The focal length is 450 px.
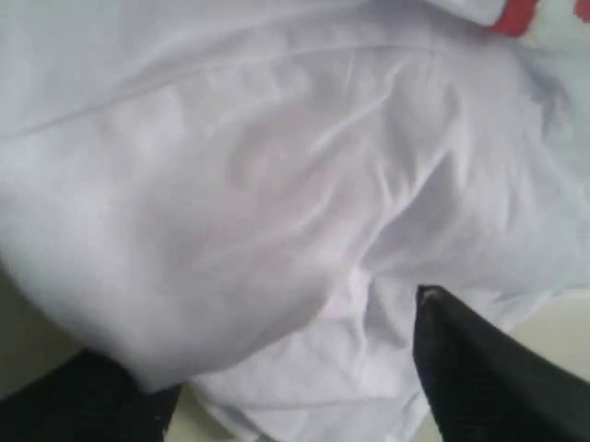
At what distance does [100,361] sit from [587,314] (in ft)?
1.03

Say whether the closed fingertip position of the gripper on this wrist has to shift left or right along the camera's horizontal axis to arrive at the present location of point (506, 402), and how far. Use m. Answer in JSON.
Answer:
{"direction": "right", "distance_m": 0.031}

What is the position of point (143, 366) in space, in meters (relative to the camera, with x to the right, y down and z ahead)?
(-0.029, 0.032, 0.089)

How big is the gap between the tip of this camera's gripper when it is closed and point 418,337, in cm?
3.0

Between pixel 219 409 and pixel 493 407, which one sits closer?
pixel 493 407

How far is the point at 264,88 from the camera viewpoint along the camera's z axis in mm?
118

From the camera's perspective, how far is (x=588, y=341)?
1.019 ft

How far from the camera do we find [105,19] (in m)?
0.10

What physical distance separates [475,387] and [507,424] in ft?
0.04

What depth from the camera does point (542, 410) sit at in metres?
0.06

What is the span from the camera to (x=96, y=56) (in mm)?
98

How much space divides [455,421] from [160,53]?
0.10 metres

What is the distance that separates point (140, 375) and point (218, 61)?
0.238 ft

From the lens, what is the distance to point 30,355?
106mm

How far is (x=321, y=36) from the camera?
0.13m

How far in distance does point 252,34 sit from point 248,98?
0.02 meters

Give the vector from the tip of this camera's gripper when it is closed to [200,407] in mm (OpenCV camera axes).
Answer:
(-29, 30, 17)

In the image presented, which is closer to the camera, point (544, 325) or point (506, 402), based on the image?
point (506, 402)

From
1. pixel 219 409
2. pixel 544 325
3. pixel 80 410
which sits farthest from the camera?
pixel 544 325

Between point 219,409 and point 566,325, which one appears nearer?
point 219,409

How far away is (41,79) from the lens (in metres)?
0.09

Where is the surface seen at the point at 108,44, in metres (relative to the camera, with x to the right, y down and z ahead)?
(-0.040, -0.033, 0.098)

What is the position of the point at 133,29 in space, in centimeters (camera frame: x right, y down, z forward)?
(-3.5, -3.7, 10.0)

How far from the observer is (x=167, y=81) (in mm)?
106

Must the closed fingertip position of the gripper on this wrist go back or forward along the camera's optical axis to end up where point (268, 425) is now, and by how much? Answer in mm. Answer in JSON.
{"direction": "forward", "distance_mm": 24}

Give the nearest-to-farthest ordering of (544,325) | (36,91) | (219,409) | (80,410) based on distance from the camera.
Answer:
(80,410) < (36,91) < (219,409) < (544,325)
